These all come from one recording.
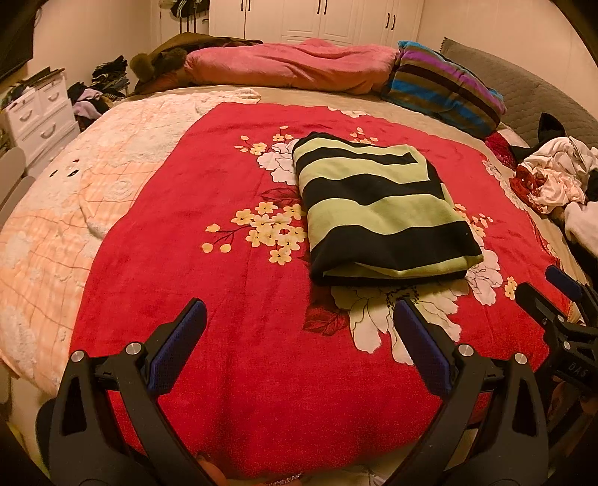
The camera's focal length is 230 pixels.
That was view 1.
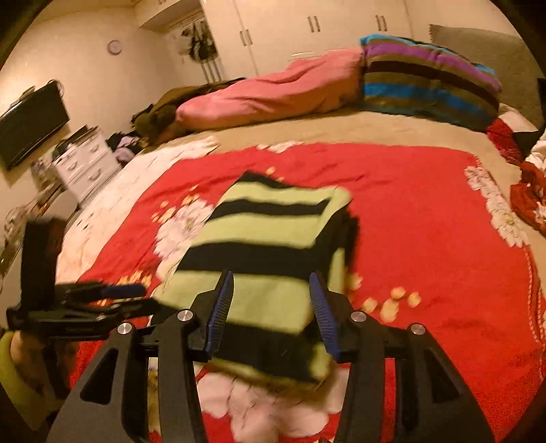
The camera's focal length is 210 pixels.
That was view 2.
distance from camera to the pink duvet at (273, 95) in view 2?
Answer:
roughly 0.680 m
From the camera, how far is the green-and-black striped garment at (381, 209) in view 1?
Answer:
roughly 0.232 m
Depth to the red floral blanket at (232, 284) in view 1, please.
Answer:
roughly 0.213 m
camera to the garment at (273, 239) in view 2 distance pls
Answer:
roughly 0.206 m
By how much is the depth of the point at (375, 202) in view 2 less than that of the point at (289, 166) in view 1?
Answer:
0.073 m
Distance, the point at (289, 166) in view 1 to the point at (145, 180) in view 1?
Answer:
roughly 0.250 m
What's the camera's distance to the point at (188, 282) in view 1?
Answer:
roughly 0.205 m
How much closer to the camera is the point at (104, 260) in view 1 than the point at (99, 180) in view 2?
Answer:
1.077 m
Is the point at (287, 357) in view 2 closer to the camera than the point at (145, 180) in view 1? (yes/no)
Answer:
yes
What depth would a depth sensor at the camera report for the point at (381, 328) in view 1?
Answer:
roughly 0.199 m
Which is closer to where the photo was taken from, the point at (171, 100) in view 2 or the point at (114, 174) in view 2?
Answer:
the point at (171, 100) in view 2
